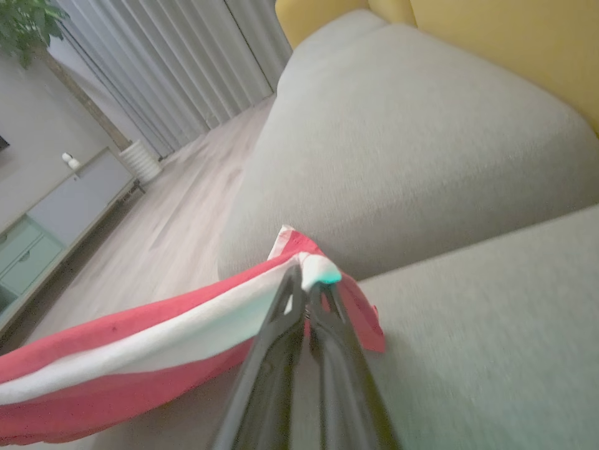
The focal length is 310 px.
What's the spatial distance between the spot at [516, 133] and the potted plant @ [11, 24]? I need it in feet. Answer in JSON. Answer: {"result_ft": 11.9}
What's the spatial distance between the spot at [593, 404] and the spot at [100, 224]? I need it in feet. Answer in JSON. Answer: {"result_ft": 11.4}
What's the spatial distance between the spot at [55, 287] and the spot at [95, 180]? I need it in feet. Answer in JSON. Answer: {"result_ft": 2.9}
